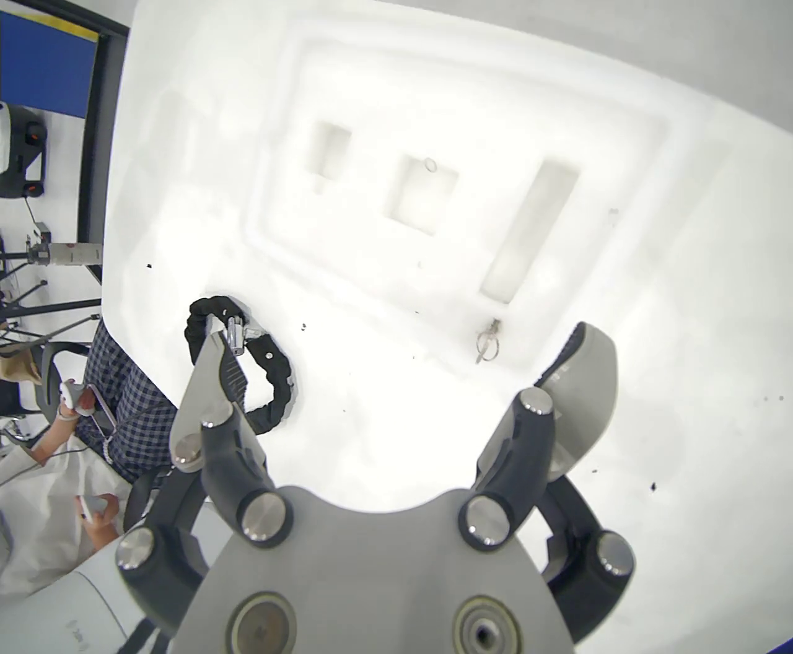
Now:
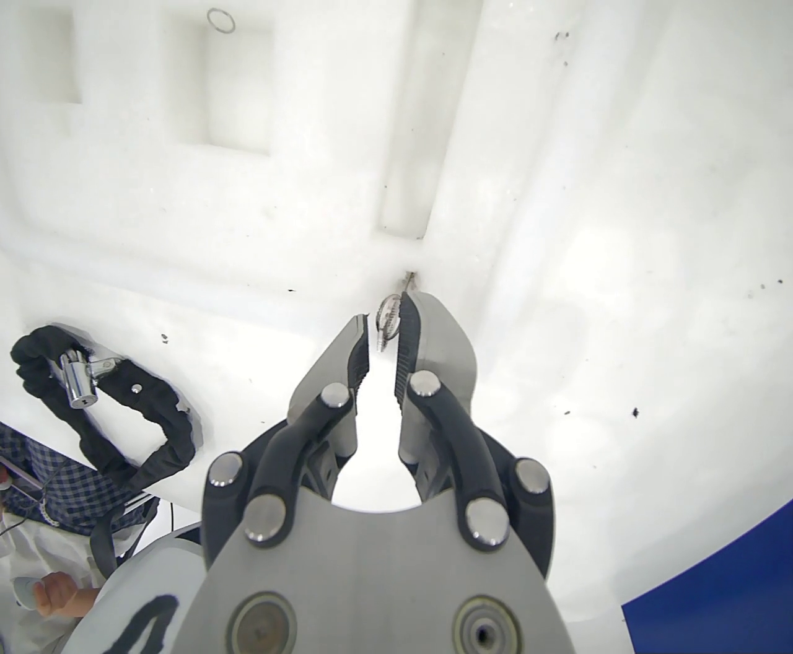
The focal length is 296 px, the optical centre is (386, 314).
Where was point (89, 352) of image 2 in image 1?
[247, 321]
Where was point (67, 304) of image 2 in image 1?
[245, 286]
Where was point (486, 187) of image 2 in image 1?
[555, 280]
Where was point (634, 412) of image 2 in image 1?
[652, 487]
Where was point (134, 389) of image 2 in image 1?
[267, 355]
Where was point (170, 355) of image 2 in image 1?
[300, 339]
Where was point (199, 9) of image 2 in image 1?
[420, 156]
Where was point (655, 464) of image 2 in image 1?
[666, 548]
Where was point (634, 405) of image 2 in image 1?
[653, 480]
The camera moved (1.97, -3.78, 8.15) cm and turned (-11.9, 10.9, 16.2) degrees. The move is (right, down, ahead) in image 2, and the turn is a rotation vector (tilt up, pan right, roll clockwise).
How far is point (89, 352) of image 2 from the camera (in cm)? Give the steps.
Match in image 1: (247, 321)
Lens distortion: too large to triangulate
Depth ≈ 24.7 cm
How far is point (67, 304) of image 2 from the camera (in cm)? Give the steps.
Match in image 1: (245, 286)
Lens distortion: too large to triangulate
Depth ≈ 23.8 cm
